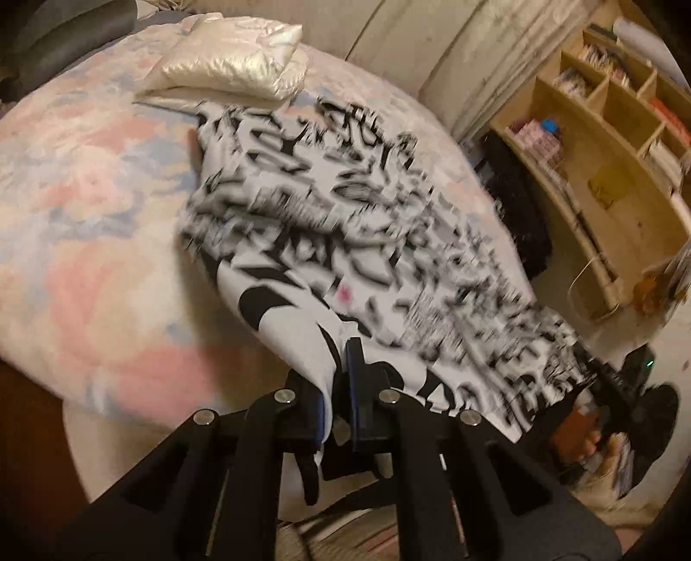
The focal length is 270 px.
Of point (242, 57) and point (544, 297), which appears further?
point (544, 297)

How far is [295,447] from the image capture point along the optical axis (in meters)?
0.066

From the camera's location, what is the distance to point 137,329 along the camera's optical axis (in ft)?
0.641

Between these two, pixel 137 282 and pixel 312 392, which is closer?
pixel 312 392

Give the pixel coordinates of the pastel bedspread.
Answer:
[87, 259]

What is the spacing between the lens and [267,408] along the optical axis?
74 mm

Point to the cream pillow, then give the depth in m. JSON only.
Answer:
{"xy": [229, 65], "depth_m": 0.308}

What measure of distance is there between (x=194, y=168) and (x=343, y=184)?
0.251 metres

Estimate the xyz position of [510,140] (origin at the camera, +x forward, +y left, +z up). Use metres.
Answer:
(1.306, -1.097, 0.884)

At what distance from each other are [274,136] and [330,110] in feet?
0.957

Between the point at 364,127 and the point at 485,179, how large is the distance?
1.253 metres

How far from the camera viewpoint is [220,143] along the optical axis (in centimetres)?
30.5

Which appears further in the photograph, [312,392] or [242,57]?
[242,57]

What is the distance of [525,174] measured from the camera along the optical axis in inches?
51.39

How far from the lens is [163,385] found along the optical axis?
190mm

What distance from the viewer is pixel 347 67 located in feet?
3.369

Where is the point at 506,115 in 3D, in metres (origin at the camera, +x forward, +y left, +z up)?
(1.321, -1.137, 1.110)

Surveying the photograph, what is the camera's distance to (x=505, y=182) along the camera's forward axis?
4.380 feet
